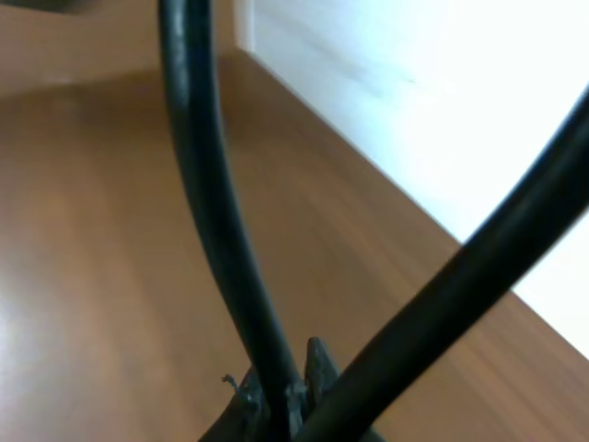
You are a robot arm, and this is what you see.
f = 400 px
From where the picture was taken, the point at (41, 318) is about 46.3 cm away.
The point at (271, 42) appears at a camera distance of 87.2 cm.
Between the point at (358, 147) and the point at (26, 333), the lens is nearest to the point at (26, 333).
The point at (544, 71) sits 40.8 cm from the camera.
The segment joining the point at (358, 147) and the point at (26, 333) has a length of 57.0 cm.
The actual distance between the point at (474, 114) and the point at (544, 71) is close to 9.7 cm.
